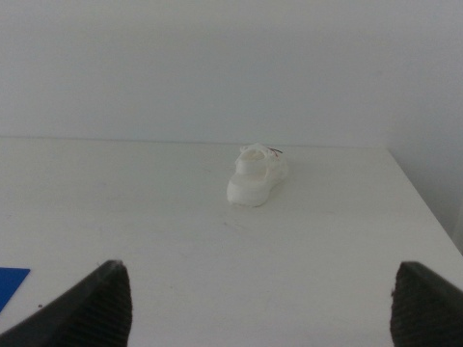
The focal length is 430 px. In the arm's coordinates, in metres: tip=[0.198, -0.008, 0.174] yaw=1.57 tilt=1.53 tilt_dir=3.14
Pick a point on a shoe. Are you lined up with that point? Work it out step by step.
Shoe: at (256, 177)
Where the gripper would land if lowered straight down: below the picture
Offset right in the picture ≈ 0.014 m
Offset up in the picture ≈ 0.353 m
Picture right, in the arm's axes = (cos(yaw), sin(yaw)) = (cos(1.57), sin(1.57)) = (0.001, 1.000)
Picture up, in the arm's axes = (-sin(yaw), cos(yaw)) = (-1.000, 0.001)
Move = offset right × picture right + offset up × picture up = 0.014 × (0.001, 1.000) + 0.353 × (-1.000, 0.001) = (-0.353, 0.014) m
New position = tip + move = (0.198, -0.008) + (-0.353, 0.014) = (-0.155, 0.006) m
Length of the move = √((-0.353)² + 0.014²) = 0.353 m
Lined up (within 0.02 m)? 0.353 ≥ 0.02, so no
